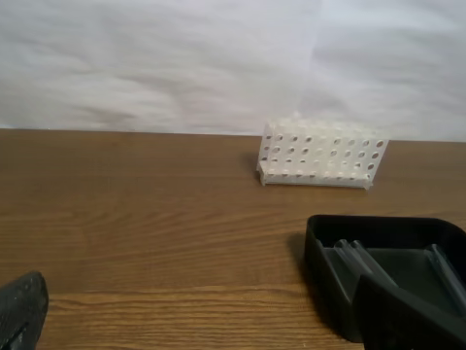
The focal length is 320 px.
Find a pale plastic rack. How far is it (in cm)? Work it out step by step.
Pixel: (319, 154)
Opposite edges: (260, 150), (382, 155)
Size in the image = √((382 - 260)² + (155 - 150)²) = 122 px
True size ≈ 19.0 cm
Depth = focal length × true size / size in the image = 320 × 19.0 / 122 = 49.8 cm
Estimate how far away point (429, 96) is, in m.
0.651
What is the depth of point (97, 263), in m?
0.326
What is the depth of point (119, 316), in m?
0.276
